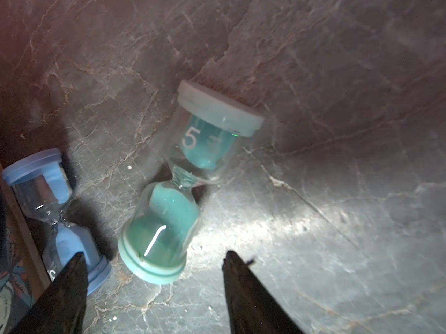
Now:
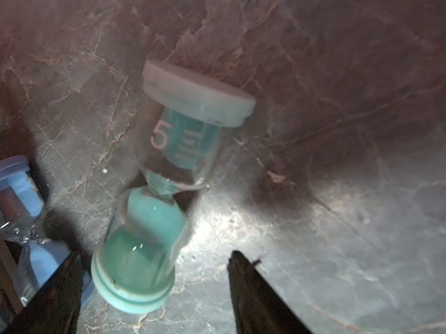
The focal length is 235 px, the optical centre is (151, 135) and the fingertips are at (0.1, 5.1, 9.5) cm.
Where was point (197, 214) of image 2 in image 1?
[208, 209]
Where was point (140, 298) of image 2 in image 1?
[160, 270]
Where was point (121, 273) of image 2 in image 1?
[145, 249]
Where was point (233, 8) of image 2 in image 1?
[250, 44]
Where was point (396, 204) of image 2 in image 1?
[370, 209]
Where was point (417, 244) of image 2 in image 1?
[386, 243]
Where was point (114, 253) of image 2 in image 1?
[139, 233]
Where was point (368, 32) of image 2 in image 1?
[352, 74]
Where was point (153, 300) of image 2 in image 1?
[170, 274]
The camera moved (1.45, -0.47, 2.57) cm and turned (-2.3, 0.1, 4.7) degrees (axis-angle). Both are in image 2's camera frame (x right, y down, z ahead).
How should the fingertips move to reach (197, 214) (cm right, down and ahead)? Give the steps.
Same point in image 1: (208, 209)
Lens distortion: small, but non-square pixels can throw off triangulation
Depth ≈ 12.8 cm
Right of the camera ≈ 2.5 cm
Down from the camera ≈ 4.0 cm
From the fingertips = (right, down, depth) − fingertips = (2.5, 4.0, 12.8) − (0.1, 5.1, 9.5) = (2.4, -1.1, 3.3) cm
Between the fingers? no
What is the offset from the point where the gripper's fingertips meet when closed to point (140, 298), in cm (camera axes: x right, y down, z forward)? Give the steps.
Same point in image 1: (160, 270)
Lens distortion: small
Without the rotation = (160, 270) rotated by (2.3, -0.1, -4.7) degrees = (170, 257)
Shift in y = 257 − 298 = -41 px
Pixels from centre = 257 − 135 = 122 px
Depth = (focal length × move down − pixels from centre × move ahead) / shift = (235 × (-0.47) − 122 × 2.57) / (-41) = (-110.45 − 313.54) / (-41) = -423.99 / (-41) = 10.3 cm
Right of the camera ≈ -0.5 cm
Down from the camera ≈ 6.7 cm
From the fingertips = (right, down, depth) − fingertips = (-0.5, 6.7, 10.3) − (0.1, 5.1, 9.5) = (-0.6, 1.6, 0.8) cm
Between the fingers? maybe
